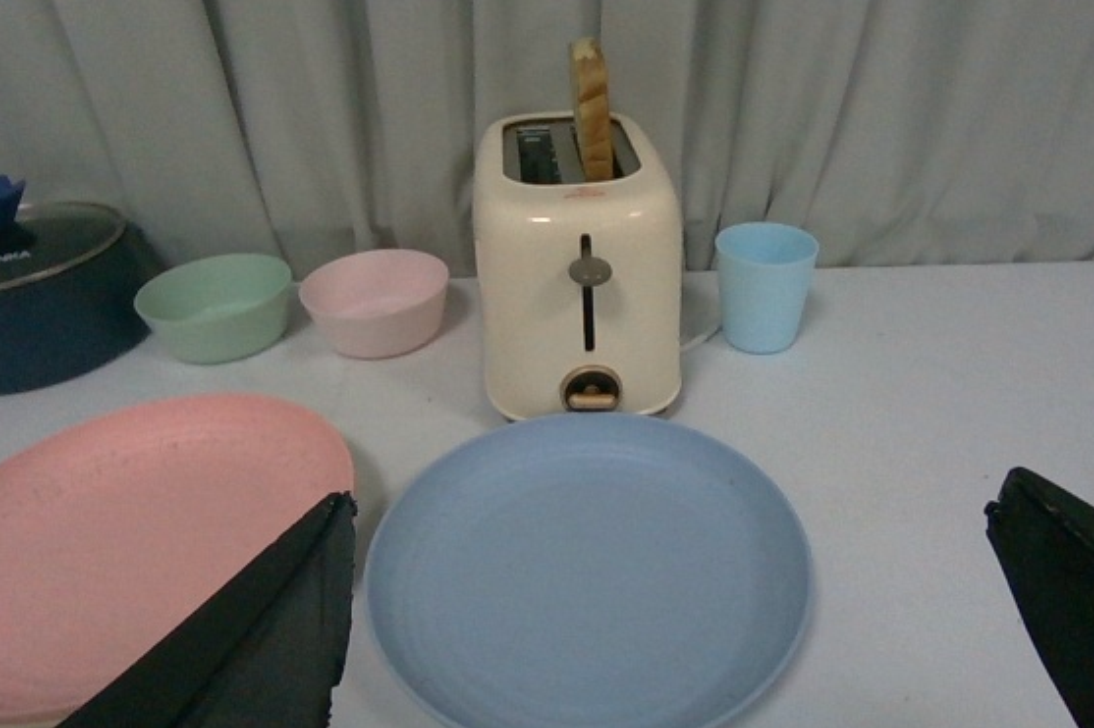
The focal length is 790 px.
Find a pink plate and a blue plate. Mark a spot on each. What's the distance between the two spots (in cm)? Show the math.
Pink plate: at (103, 532), depth ≈ 45.2 cm
Blue plate: at (588, 577), depth ≈ 41.3 cm
Gap across the image ≈ 28.3 cm
Depth gap = 45.2 − 41.3 = 3.9 cm
Straight-line distance = √(gap across the image² + depth gap²) = √(28.3² + 3.9²) = 28.6 cm
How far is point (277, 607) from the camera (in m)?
0.078
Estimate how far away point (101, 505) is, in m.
0.472
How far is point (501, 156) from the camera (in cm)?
53.9
